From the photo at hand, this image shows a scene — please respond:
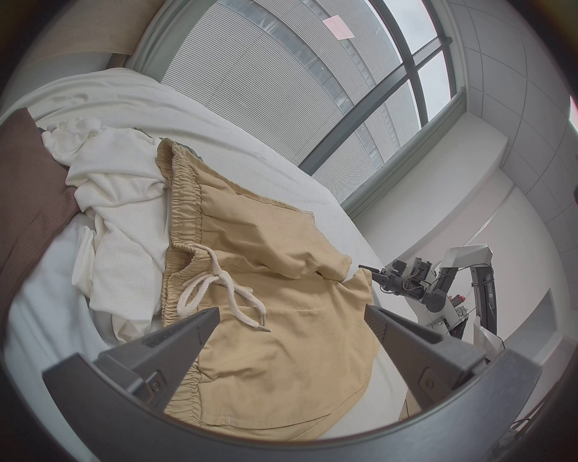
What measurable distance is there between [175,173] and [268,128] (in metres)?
1.210

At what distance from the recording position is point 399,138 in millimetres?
1422

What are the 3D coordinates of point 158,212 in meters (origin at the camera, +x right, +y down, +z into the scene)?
(-0.121, -0.018, 0.118)

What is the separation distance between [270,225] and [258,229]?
0.514ft

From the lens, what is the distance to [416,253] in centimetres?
189.8

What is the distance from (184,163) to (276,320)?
0.218 meters

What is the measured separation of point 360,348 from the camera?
0.814ft

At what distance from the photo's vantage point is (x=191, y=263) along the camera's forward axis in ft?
0.358

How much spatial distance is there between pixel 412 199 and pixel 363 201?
667mm

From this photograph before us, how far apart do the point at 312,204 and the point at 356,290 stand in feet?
1.470

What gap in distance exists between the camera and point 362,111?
109.2 cm

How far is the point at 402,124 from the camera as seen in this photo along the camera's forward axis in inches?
50.89

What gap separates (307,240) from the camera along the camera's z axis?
0.403 metres

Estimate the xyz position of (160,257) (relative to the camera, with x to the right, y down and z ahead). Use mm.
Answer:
(-103, 21, 102)

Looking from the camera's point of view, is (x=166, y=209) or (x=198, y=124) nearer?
(x=166, y=209)

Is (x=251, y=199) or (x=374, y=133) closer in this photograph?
(x=251, y=199)

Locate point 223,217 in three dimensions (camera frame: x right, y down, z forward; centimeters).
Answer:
(-6.6, -1.4, 15.1)

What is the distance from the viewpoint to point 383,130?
1289mm

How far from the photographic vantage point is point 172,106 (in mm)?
377

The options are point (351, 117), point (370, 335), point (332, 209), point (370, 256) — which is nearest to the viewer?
point (370, 335)

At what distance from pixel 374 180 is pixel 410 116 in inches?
36.13

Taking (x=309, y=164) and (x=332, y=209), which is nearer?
(x=332, y=209)

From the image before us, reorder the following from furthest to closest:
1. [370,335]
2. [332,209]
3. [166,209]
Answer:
[332,209], [370,335], [166,209]
